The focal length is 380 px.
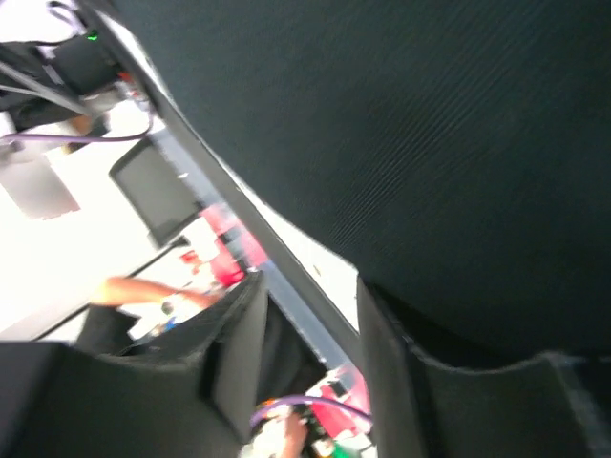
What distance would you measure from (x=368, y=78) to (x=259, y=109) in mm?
47

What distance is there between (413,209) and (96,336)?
0.964 metres

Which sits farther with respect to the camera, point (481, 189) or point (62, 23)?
point (62, 23)

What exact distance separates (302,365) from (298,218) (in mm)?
944

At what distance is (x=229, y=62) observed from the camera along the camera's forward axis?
0.118m

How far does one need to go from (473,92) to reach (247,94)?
0.074m

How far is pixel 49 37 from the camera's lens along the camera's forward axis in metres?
0.470

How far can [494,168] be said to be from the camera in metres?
0.079

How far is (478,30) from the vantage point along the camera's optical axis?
6.4cm

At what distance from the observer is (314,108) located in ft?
0.345

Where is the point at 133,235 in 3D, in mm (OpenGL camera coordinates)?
(-1274, -2, -2645)

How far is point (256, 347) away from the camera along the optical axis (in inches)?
4.50

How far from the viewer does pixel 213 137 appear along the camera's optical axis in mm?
154

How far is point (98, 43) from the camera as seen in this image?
443mm

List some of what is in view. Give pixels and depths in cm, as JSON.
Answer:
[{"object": "black cloth", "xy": [430, 124], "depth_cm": 8.2}]

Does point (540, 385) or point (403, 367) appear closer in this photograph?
point (540, 385)

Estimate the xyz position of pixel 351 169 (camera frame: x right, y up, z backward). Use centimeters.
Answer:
(1.1, 1.9, -10.8)

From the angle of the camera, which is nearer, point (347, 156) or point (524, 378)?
point (524, 378)
